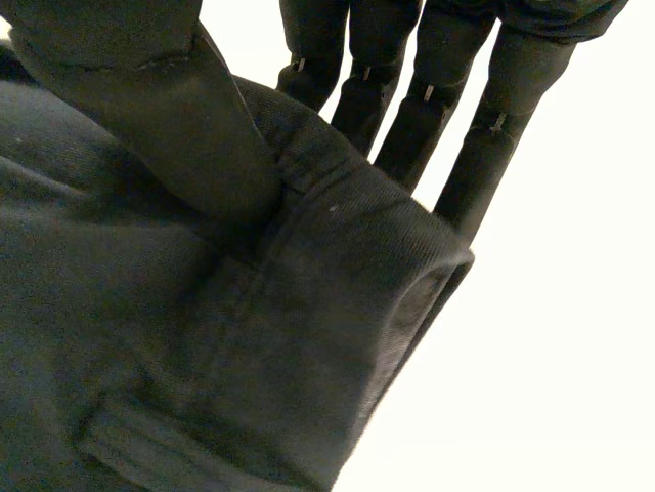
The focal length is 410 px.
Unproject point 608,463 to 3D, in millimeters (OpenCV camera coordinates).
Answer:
(353, 274, 496)

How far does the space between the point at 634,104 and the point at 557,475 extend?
1.560 feet

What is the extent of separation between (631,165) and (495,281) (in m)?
0.22

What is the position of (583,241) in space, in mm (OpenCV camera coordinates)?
(329, -2, 507)

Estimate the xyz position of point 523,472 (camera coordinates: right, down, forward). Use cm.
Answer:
(25.6, 29.4, 51.2)

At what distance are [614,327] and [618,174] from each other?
188 mm

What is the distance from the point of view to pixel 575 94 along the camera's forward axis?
509mm

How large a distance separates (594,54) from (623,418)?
455 millimetres

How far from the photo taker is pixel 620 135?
50.2 centimetres

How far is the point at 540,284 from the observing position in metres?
0.51

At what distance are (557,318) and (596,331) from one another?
0.05 meters

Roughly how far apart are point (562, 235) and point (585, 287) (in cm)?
7.2

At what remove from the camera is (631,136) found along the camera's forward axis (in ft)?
1.64

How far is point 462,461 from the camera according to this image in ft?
1.72

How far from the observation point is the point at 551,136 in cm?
51.3

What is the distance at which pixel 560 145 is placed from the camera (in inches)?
20.17

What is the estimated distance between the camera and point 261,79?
572 millimetres

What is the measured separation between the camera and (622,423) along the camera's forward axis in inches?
19.40
